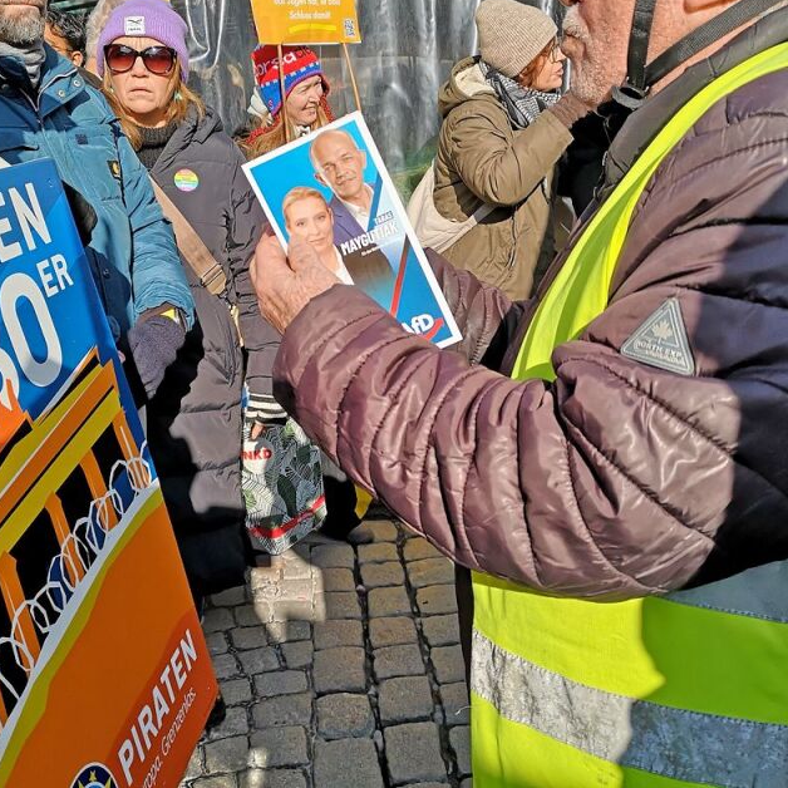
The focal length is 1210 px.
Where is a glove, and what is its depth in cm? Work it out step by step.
Location: (154, 349)
Edge pixels: (148, 399), (158, 314)
Apparent span = √((158 - 148)² + (399 - 314)²) = 86 px
Physical span ≈ 13.3 cm
Depth = focal length · physical span / apparent span = 1210 · 13.3 / 86 = 187.1 cm
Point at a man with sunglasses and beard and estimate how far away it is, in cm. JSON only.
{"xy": [47, 111], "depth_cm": 183.4}
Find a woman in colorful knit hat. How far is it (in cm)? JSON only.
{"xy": [215, 286], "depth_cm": 213.3}
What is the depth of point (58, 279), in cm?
115.0
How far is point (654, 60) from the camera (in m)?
1.16
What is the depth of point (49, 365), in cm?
112.0
